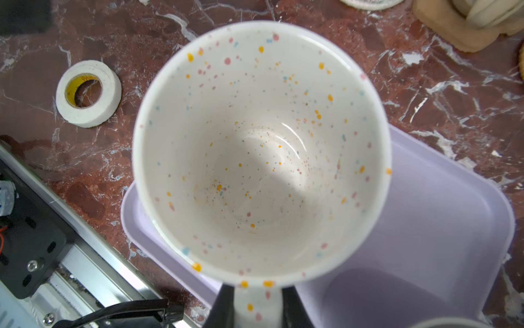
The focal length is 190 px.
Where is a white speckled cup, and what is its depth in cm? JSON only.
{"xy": [262, 147], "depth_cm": 13.6}
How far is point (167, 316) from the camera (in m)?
0.156
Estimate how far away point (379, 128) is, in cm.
6.4
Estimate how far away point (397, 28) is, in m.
0.209
